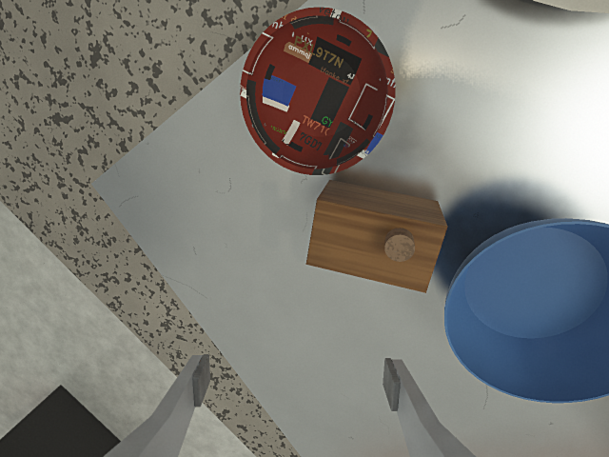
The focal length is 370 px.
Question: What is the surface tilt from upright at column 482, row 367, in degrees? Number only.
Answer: 16

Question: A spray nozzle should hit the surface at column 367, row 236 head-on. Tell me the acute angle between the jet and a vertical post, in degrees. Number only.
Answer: 0

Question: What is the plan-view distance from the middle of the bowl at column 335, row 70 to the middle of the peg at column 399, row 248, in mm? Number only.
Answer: 84

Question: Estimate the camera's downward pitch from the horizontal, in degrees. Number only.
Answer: 65

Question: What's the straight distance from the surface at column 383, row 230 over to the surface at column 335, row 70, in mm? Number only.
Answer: 92

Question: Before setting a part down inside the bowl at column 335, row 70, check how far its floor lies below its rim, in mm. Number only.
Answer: 19

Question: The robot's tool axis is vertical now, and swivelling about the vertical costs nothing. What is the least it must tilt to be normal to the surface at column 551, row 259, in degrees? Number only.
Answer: 0

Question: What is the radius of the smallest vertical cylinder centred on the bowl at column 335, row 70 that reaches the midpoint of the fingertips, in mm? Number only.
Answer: 101

